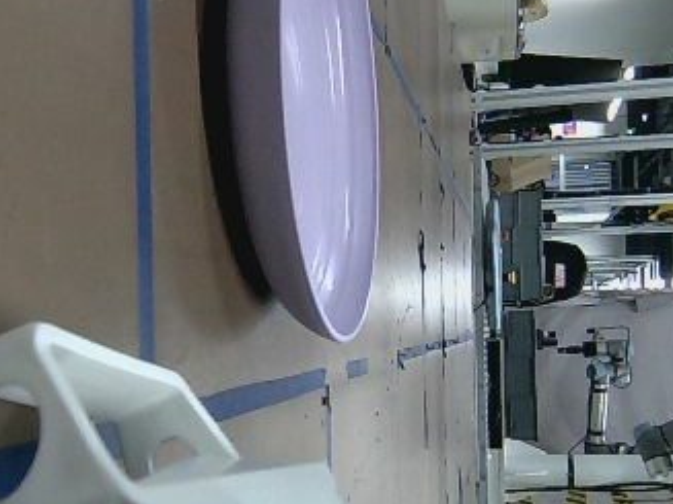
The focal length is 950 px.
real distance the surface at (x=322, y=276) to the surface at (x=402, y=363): 37.0 centimeters
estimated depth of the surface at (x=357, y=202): 47.8 centimeters
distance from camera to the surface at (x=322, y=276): 43.6 centimeters
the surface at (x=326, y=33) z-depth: 46.6 centimeters
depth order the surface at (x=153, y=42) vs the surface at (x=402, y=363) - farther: the surface at (x=402, y=363)
